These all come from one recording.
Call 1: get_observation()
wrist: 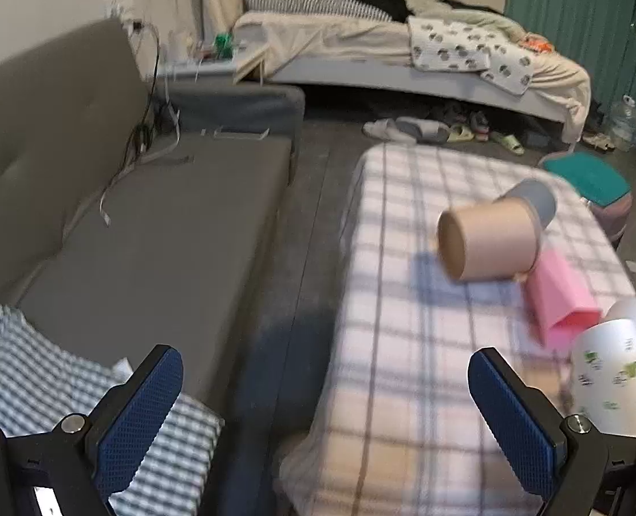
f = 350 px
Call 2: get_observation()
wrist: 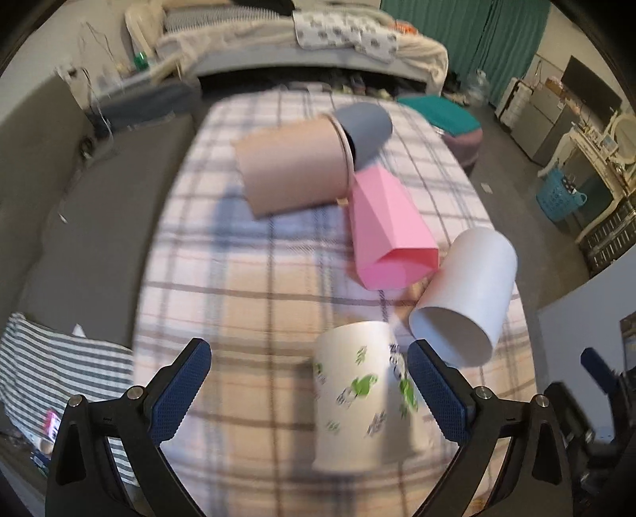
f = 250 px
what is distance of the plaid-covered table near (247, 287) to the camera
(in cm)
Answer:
19.3
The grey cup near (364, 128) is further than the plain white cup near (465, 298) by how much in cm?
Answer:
9.1
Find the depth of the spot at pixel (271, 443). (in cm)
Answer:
14.1
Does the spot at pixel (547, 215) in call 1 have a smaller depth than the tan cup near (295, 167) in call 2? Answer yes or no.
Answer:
no
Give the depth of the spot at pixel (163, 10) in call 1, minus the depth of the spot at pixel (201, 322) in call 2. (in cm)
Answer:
91.2
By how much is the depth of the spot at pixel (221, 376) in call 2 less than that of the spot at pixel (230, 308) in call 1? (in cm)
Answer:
43.1
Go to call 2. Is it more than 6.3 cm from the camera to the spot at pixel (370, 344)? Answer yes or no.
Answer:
yes
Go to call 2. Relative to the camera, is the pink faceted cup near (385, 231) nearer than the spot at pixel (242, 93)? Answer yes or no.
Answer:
yes
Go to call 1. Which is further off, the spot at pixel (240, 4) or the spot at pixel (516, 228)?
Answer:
spot at pixel (240, 4)
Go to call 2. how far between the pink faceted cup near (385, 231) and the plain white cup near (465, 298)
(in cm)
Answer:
6.9
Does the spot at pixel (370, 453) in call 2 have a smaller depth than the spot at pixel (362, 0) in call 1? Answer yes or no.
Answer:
yes
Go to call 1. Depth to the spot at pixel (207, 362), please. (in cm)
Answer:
50.9
